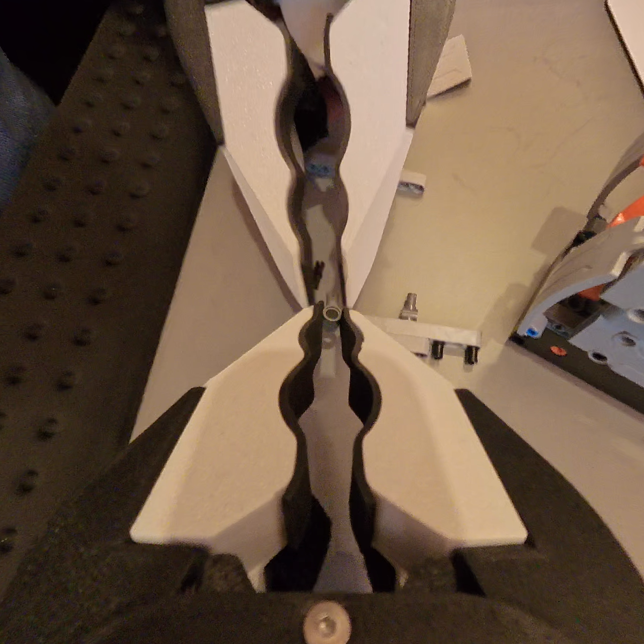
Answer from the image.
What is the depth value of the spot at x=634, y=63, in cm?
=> about 26.7 centimetres
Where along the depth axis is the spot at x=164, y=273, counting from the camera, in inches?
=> about 8.5 inches
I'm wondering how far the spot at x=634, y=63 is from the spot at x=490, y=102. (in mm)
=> about 97 millimetres
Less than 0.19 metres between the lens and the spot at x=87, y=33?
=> no
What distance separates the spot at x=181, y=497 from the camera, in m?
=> about 0.068 metres
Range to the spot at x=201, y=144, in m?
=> about 0.252 metres
